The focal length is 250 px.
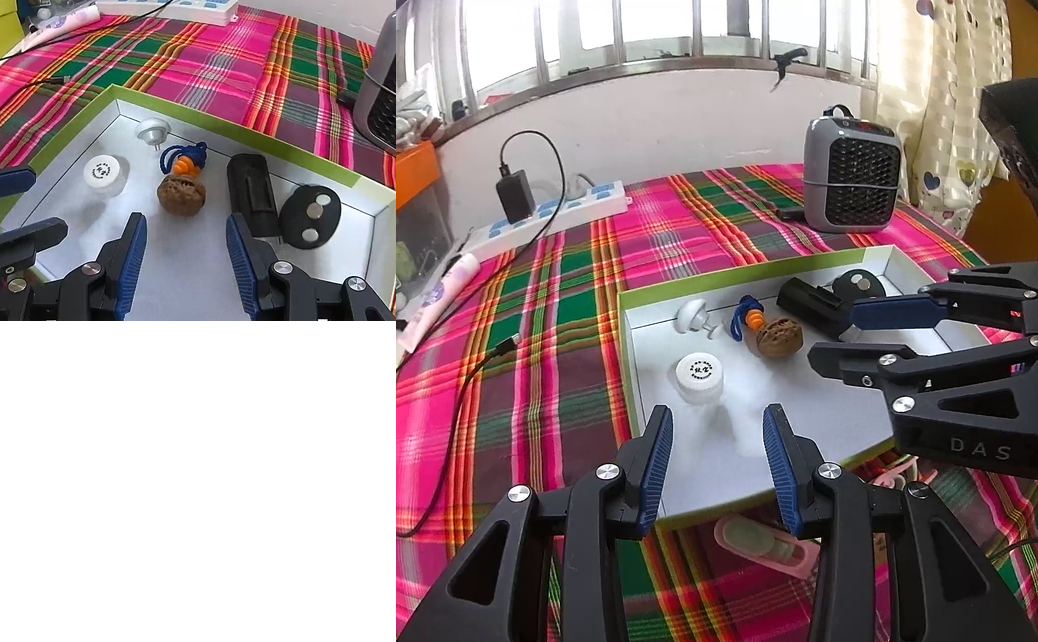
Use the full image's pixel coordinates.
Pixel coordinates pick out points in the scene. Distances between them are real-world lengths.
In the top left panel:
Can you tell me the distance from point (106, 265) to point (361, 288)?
3.47 inches

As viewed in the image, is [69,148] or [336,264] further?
[69,148]

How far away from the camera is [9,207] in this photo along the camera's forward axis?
0.138 m

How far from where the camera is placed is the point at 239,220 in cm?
11.2

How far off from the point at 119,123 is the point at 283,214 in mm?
154

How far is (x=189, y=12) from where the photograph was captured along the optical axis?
13.48 inches

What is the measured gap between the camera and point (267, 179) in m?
0.160

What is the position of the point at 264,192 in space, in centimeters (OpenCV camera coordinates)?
(4.1, 2.0, 15.2)

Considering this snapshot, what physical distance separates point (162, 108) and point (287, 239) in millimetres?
129

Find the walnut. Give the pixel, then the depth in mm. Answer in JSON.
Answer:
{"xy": [182, 196], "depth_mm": 149}

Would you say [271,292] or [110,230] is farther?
[110,230]

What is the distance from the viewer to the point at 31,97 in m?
0.249

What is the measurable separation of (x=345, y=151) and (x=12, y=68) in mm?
445

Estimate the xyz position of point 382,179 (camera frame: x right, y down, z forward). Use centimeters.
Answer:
(16.6, 1.8, 18.4)

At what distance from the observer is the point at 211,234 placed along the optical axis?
6.25 inches

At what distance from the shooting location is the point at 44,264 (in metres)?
0.139

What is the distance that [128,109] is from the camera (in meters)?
0.211

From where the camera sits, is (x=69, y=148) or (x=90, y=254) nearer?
(x=90, y=254)
